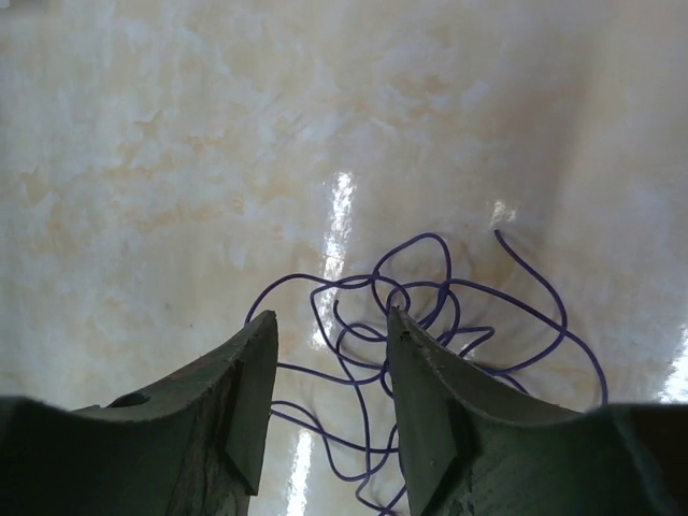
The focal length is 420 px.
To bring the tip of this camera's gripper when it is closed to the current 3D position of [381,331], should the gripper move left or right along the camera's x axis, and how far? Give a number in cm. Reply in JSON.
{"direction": "right", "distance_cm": 2.1}

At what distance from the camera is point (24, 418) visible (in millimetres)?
32

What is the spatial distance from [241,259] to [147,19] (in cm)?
15.2

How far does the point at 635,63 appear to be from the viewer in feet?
0.443

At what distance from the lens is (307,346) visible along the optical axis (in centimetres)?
21.5

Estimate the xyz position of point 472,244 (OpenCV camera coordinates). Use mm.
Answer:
(51, -7, 168)

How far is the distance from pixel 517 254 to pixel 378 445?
4.41 inches

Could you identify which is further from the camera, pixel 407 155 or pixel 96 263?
pixel 96 263

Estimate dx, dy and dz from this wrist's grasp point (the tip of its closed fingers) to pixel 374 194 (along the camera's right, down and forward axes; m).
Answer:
(0.017, -0.050, 0.037)

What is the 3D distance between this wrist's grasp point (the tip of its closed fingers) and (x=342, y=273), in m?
0.053

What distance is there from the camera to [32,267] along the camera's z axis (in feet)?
1.137

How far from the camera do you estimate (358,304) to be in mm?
198

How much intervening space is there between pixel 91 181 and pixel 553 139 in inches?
11.27

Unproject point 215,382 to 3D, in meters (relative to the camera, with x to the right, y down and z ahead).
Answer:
(-0.025, 0.024, 0.083)

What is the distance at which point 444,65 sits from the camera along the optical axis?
0.164 metres

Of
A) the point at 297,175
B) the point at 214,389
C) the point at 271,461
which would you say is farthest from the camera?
the point at 271,461

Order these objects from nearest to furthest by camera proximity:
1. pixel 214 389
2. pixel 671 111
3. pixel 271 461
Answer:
1. pixel 214 389
2. pixel 671 111
3. pixel 271 461

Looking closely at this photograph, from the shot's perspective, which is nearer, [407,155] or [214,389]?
[214,389]

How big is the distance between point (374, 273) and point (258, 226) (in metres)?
0.070

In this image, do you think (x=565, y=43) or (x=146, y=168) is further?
(x=146, y=168)

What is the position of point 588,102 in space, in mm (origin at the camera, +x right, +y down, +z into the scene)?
(84, -54, 143)

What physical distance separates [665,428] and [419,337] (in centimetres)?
8.2

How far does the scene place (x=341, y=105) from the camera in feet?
0.619

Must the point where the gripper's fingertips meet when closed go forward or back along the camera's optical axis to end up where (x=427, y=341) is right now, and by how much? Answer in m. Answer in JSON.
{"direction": "back", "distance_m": 0.038}

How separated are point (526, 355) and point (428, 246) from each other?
2.26 inches

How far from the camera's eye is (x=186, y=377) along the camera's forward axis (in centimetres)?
8.6

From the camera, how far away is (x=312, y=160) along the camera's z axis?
200 millimetres
